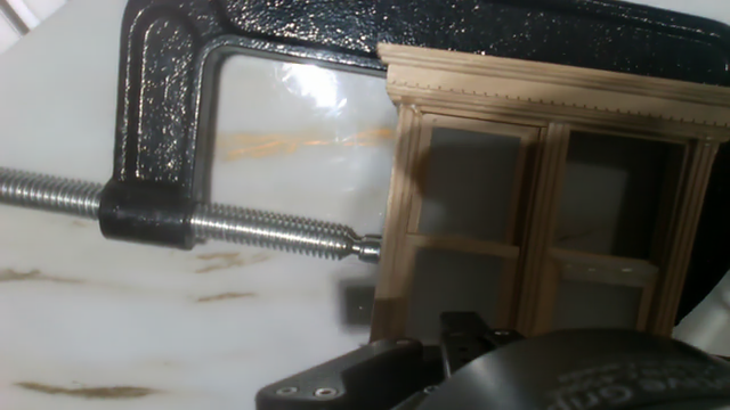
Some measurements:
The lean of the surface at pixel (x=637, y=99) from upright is 74 deg.
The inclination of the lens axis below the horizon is 80 deg.
